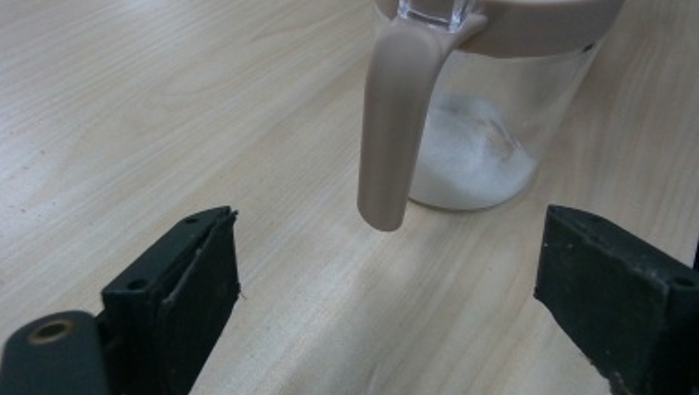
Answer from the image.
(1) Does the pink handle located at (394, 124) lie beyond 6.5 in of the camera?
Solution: nope
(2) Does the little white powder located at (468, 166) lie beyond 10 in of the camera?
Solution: nope
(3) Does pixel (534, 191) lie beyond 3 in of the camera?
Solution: yep
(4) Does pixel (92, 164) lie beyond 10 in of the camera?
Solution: nope
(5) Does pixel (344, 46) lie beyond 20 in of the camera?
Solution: nope
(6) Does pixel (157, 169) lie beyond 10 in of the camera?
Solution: nope
